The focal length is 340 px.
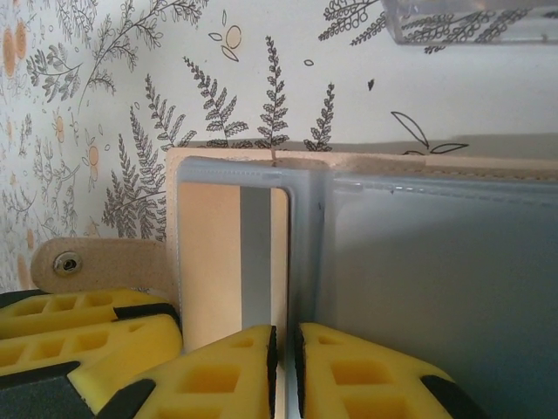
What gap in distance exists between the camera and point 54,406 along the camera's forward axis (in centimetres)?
9.4

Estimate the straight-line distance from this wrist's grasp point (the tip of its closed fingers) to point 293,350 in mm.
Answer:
9

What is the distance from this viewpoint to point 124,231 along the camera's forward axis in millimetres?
175

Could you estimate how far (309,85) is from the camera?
0.09 meters

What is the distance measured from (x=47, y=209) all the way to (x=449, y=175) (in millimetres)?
286

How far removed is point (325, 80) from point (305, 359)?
0.224 feet

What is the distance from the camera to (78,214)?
0.22m

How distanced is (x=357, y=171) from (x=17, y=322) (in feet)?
0.42

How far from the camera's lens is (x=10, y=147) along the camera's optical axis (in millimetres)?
317

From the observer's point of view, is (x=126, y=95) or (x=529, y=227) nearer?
(x=529, y=227)

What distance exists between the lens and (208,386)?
70 mm

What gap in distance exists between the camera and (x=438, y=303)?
2.89 inches

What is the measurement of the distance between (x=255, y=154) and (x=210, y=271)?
4.5 cm

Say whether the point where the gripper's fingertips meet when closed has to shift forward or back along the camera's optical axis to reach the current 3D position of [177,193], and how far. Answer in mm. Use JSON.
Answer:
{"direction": "forward", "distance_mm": 37}

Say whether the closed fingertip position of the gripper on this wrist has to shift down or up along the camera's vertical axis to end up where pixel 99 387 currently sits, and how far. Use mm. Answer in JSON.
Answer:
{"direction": "down", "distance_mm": 17}

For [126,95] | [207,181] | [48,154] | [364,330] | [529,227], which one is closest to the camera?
[529,227]

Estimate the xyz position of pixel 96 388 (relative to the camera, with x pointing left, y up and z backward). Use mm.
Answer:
(54, -53, -99)

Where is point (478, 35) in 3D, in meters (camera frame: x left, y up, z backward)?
(-0.038, 0.034, -0.066)

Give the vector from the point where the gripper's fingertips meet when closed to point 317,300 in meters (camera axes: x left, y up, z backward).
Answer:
(-0.009, 0.010, -0.002)

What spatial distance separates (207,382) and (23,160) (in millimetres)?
316

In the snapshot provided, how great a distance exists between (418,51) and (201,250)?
91mm

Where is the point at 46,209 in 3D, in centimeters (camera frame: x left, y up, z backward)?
(18.2, 0.0, -26.0)

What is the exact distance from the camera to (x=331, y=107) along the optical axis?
0.293ft

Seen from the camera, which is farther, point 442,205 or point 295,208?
point 295,208

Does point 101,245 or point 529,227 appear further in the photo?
point 101,245

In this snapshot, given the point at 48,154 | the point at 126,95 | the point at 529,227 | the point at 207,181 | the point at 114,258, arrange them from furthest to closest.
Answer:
the point at 48,154 → the point at 126,95 → the point at 114,258 → the point at 207,181 → the point at 529,227

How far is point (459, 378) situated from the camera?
0.07m
